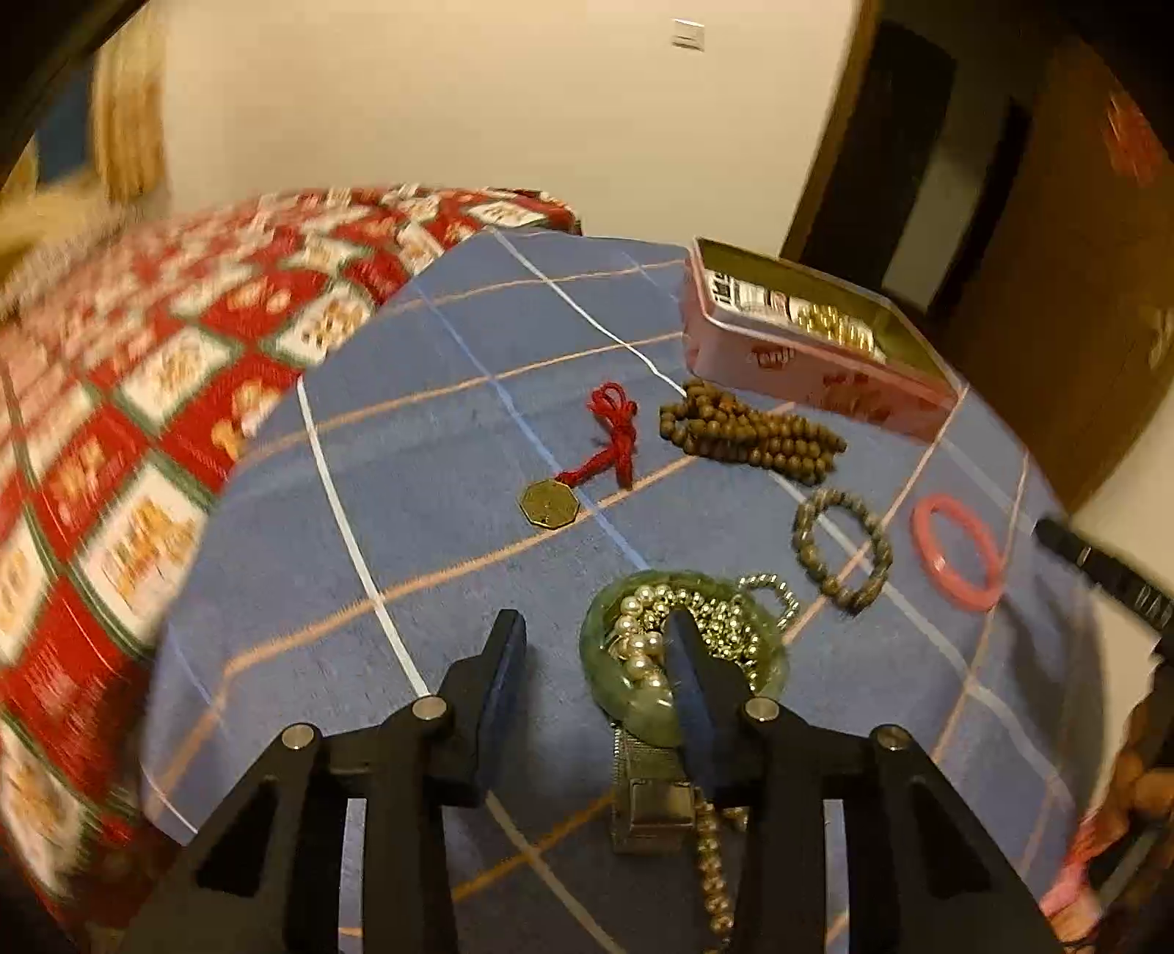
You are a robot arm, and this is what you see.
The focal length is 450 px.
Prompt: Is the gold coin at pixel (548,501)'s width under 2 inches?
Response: Yes.

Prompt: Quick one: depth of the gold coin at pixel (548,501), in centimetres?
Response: It's 17.8 centimetres away.

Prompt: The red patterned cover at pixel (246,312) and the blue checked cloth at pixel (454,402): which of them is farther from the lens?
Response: Probably the red patterned cover.

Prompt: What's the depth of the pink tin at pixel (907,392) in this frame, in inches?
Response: The camera is 9.1 inches from the pink tin at pixel (907,392).

